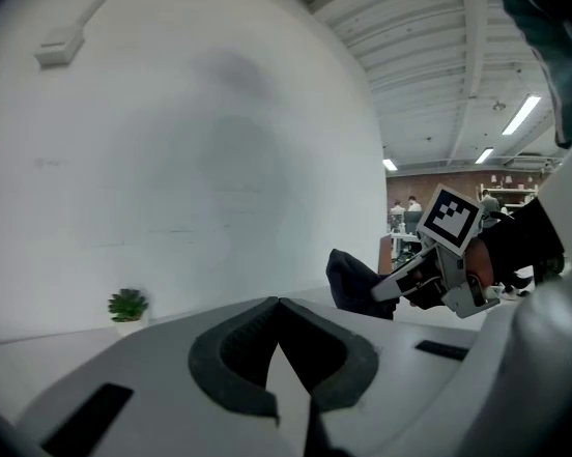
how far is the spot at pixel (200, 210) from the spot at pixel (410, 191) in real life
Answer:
5.249 meters
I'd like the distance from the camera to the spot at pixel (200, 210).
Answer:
0.296 meters
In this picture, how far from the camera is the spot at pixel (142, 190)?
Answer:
0.214 meters
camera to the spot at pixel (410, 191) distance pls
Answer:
3.803 meters
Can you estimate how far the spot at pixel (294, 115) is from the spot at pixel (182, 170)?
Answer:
0.416 meters
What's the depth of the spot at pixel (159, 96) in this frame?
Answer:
0.198 meters
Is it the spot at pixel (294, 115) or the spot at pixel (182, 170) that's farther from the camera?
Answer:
the spot at pixel (294, 115)
